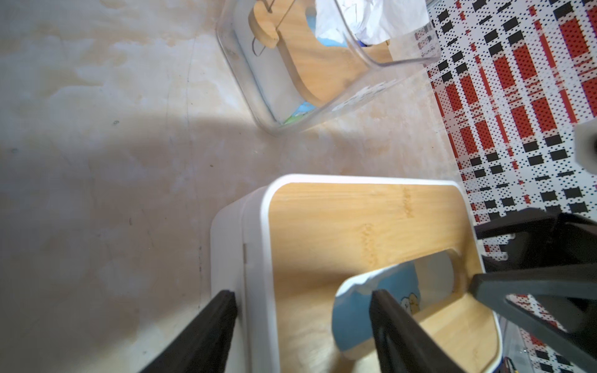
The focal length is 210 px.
The bamboo lid located at (x=339, y=219) sideways from the fingers: how far, in meters? Round it.
Answer: Close to 0.02 metres to the right.
After going 0.05 metres forward, am I still short of the bamboo lid located at (x=339, y=219)?
Answer: no
